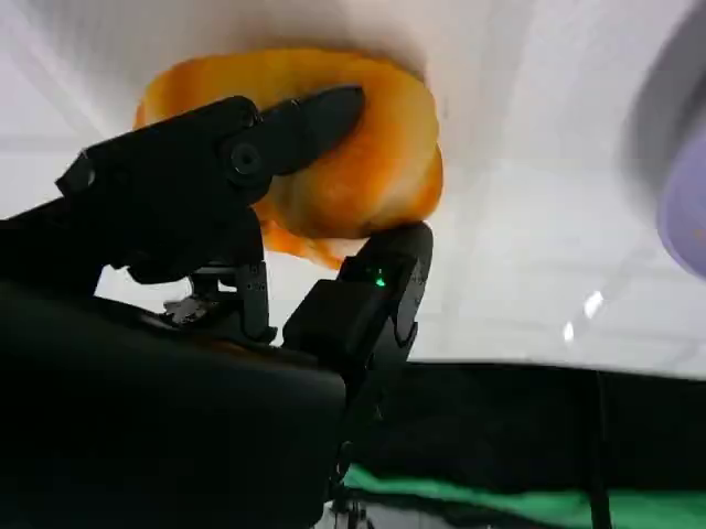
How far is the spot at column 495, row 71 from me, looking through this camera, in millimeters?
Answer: 136 mm
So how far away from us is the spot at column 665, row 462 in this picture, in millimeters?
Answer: 606 mm
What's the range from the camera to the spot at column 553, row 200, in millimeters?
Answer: 184 mm
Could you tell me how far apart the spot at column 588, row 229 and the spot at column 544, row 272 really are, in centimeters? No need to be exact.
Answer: 4 cm
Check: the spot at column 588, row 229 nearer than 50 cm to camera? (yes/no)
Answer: yes
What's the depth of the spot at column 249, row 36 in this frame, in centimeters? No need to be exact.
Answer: 14 cm
